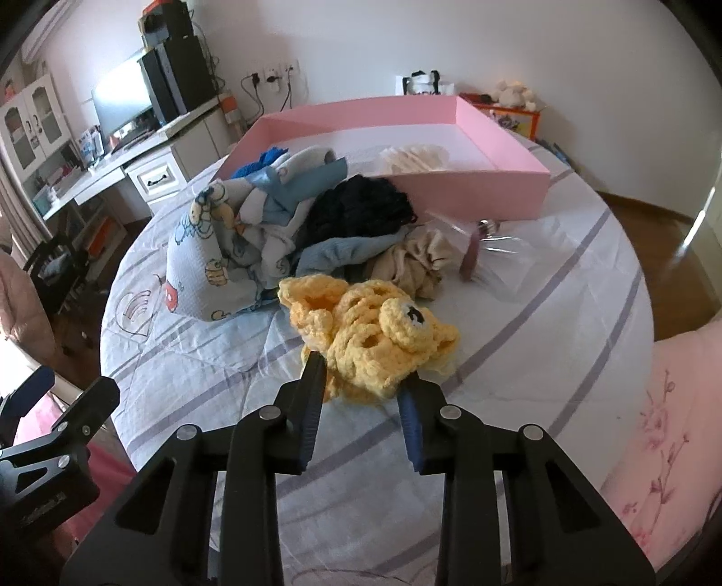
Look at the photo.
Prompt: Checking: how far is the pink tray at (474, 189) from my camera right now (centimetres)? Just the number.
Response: 17.9

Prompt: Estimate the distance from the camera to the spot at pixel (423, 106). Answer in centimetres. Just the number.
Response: 32.2

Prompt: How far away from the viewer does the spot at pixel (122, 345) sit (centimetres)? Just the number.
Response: 17.1

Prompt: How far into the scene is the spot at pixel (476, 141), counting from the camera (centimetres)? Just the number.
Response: 28.5

